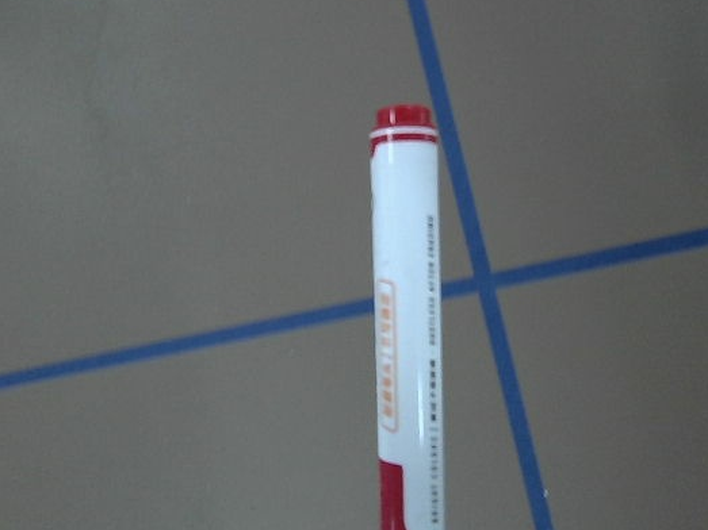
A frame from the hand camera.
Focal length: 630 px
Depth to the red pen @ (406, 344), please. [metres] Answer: about 0.134 m
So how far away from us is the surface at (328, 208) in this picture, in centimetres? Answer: about 37.1 cm
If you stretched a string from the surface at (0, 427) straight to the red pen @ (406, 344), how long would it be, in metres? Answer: about 0.394 m
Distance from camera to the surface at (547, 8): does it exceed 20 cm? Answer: yes
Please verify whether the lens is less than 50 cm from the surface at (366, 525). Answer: yes
